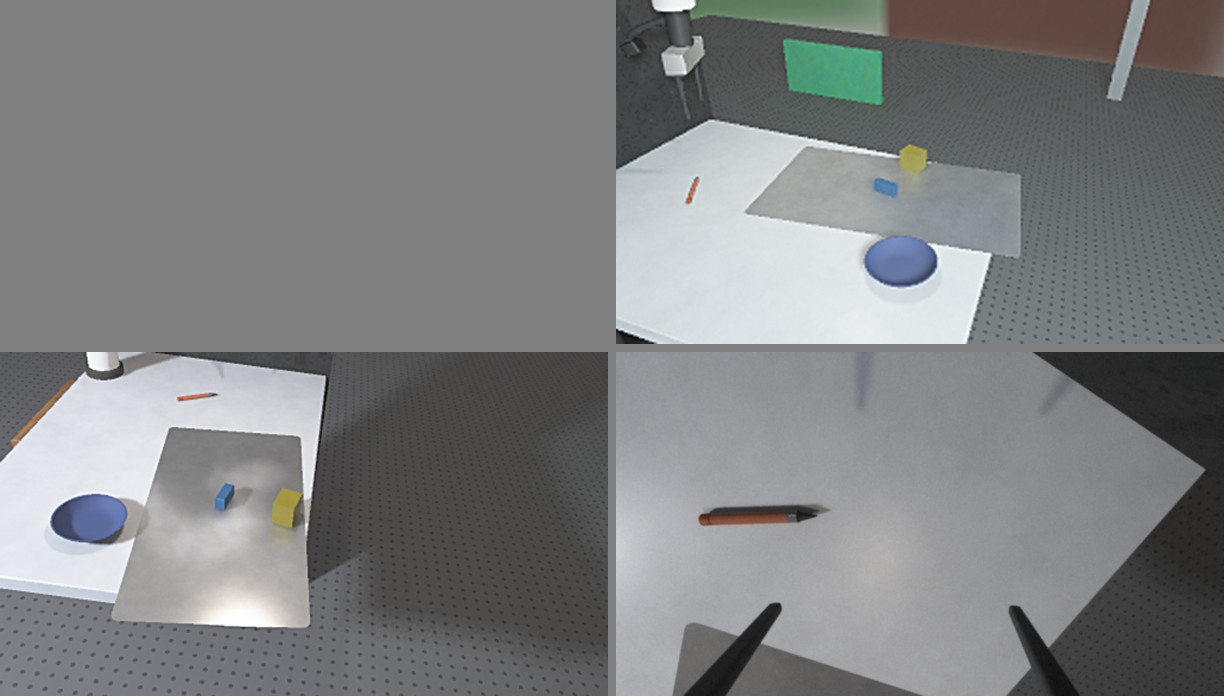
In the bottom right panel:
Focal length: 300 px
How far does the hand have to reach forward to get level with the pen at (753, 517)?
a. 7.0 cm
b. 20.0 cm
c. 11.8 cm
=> c.
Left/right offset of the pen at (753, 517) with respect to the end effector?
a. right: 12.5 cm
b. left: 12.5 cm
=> b.
